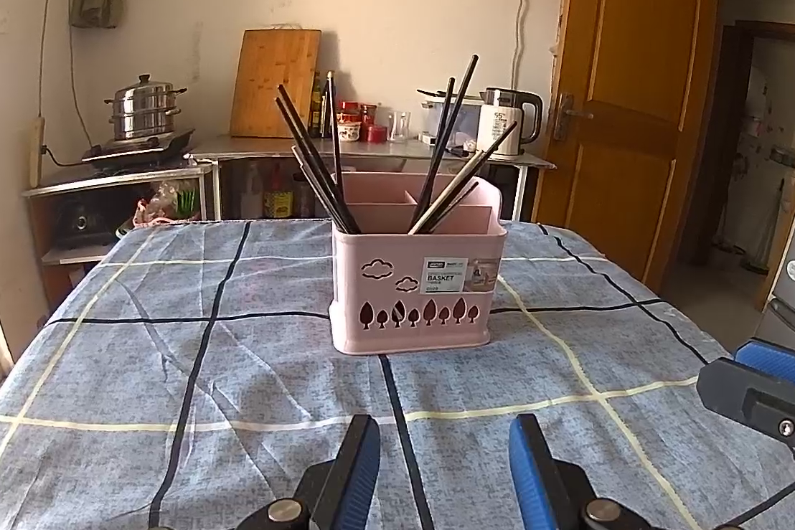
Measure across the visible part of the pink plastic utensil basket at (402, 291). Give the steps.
True size ≈ 14.3 cm
Opposite edges: (333, 261), (498, 269)
Size in pixels = √((498 - 333)² + (269 - 261)²) = 165 px
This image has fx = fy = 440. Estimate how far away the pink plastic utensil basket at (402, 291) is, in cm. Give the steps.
Distance from the camera = focal length · true size / size in pixels = 440 · 14.3 / 165 = 38.1 cm
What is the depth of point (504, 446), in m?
0.304
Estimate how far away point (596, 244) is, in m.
1.795
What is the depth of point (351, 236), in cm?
33.7
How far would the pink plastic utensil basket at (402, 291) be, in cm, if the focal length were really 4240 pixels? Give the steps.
Distance from the camera = focal length · true size / size in pixels = 4240 · 14.3 / 165 = 367.5 cm
